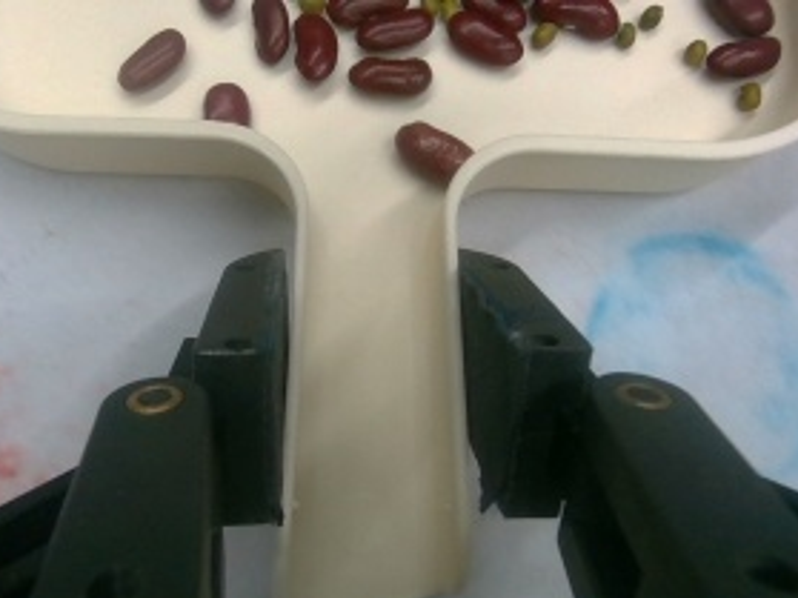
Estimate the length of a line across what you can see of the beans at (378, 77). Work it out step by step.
True span ≈ 1.4 cm
Edges: (350, 77), (430, 77)
Span in pixels = 430 - 350 = 80 px
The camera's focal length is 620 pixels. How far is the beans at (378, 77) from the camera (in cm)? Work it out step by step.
Depth = focal length * true span / span in pixels = 620 * 1.4 / 80 = 10.8 cm
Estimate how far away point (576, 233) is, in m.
0.120
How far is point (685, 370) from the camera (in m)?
0.114
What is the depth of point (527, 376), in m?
0.071
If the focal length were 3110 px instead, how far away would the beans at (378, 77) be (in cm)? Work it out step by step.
Depth = focal length * true span / span in pixels = 3110 * 1.4 / 80 = 54.4 cm
